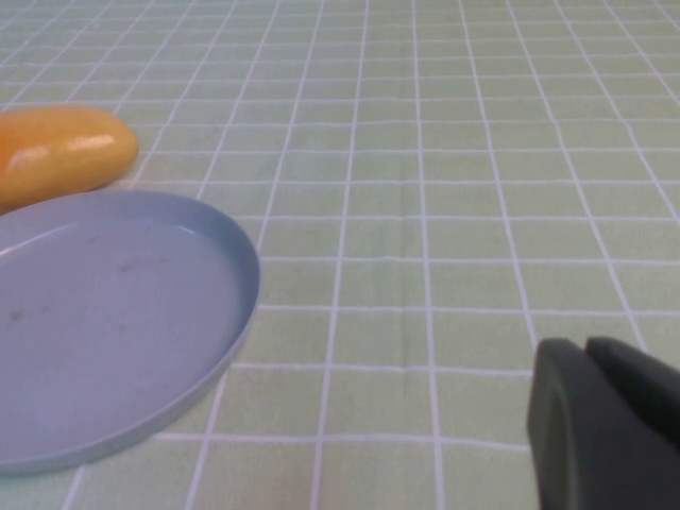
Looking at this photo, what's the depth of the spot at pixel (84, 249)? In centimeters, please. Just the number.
39

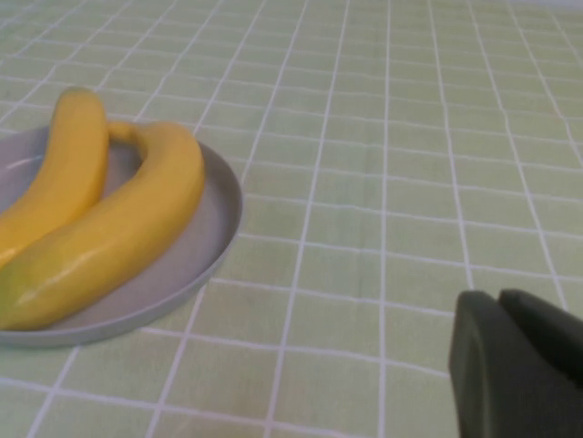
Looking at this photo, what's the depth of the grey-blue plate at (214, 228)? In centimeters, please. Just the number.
34

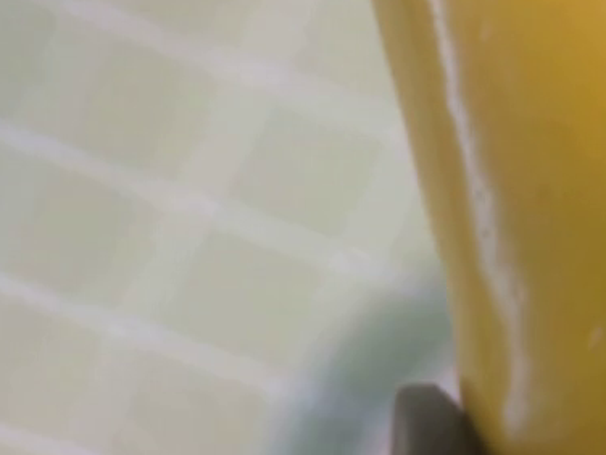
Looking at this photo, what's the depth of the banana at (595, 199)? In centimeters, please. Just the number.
10

